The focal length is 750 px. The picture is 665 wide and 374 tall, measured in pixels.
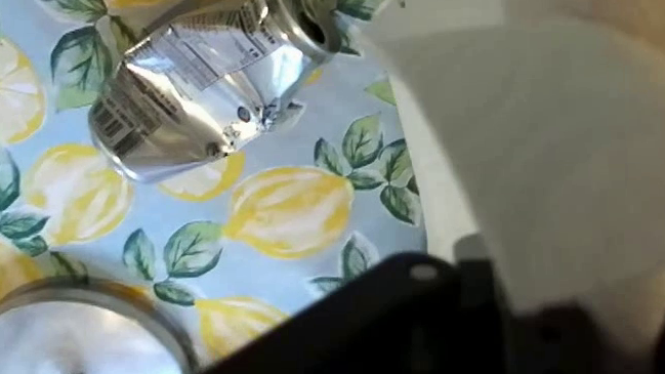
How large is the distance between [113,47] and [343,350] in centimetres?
40.0

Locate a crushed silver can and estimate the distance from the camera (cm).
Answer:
(207, 81), 43.1 cm

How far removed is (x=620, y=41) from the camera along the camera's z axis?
13.9 centimetres

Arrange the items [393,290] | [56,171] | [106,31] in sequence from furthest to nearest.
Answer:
[56,171] > [106,31] > [393,290]

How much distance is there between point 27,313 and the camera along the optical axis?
54.3 centimetres

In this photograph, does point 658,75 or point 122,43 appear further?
point 122,43

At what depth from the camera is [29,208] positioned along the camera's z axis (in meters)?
0.528

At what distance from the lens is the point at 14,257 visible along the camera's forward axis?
21.58 inches

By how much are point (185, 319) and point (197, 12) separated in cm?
24.2

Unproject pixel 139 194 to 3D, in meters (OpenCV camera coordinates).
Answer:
(-0.127, 0.004, 0.515)

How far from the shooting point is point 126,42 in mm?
462

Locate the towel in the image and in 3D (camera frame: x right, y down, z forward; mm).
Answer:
(559, 143), at (40, -8, 130)

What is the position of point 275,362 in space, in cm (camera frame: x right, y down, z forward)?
(-0.7, 2.3, 10.2)

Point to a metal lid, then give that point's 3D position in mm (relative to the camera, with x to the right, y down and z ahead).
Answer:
[73, 358], at (-180, 119, 557)

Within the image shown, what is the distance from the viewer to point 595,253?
12.3 centimetres

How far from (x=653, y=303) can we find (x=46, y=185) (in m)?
0.477

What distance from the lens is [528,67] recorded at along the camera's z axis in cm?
14.0

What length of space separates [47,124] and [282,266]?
0.587 ft

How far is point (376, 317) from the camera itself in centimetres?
11.0

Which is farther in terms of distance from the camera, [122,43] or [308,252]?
[308,252]
